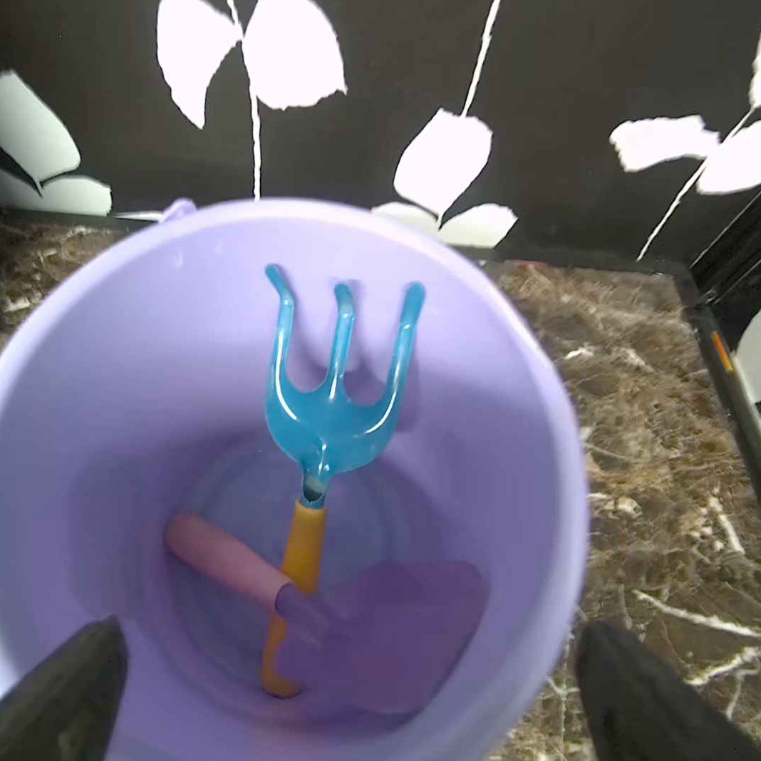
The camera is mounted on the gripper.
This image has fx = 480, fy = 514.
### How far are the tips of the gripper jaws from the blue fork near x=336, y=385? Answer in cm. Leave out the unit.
15.8

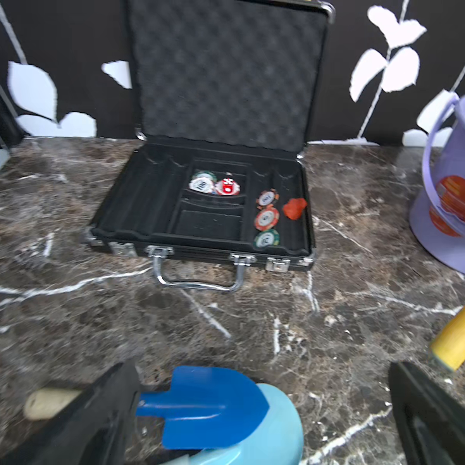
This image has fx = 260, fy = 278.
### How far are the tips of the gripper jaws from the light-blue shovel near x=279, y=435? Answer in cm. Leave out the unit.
18.9

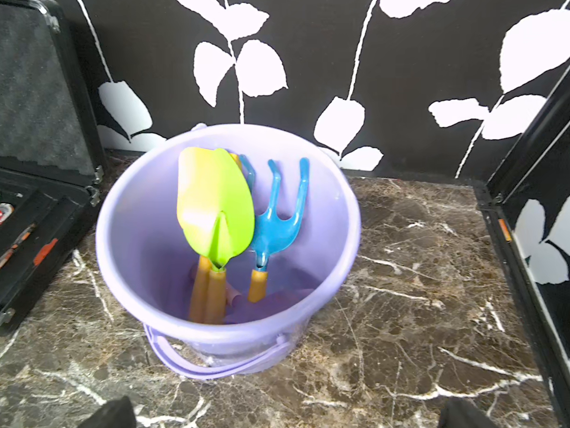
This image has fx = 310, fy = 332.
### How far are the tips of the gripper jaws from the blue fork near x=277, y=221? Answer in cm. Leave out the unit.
24.6

